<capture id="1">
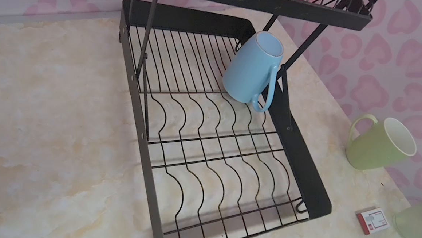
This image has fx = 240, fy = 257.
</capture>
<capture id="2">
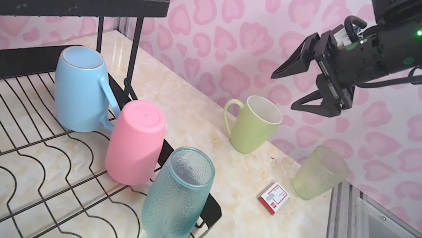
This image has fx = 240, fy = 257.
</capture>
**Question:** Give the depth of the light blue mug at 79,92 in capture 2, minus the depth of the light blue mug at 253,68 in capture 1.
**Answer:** -7.1 centimetres.

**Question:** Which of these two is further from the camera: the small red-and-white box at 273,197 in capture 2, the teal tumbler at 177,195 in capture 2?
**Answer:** The small red-and-white box.

